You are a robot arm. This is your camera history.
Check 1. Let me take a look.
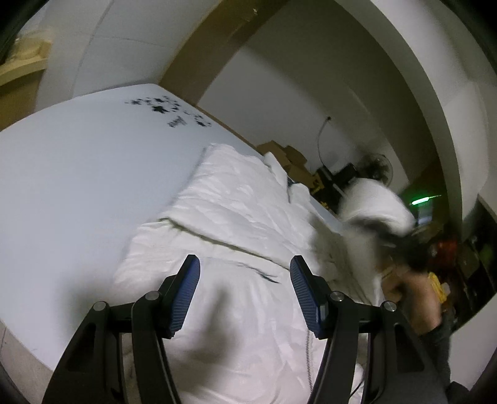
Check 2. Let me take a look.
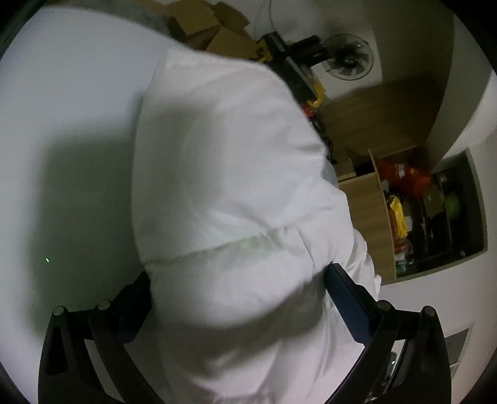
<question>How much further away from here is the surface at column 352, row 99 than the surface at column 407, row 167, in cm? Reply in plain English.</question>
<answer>Roughly 48.3 cm.</answer>
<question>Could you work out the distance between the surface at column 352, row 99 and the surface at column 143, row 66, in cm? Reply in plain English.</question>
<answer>It's about 244.2 cm.</answer>
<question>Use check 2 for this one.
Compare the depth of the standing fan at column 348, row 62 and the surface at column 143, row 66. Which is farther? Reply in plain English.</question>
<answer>The standing fan at column 348, row 62 is farther.</answer>
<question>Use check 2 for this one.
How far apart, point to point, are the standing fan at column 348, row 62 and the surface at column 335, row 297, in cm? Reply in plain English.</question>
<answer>Around 162.1 cm, point to point.</answer>
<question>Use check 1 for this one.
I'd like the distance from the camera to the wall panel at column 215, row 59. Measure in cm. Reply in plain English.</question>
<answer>Around 110.6 cm.</answer>
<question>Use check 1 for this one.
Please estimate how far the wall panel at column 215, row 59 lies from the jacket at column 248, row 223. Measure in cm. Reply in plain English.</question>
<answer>It's about 138.8 cm.</answer>
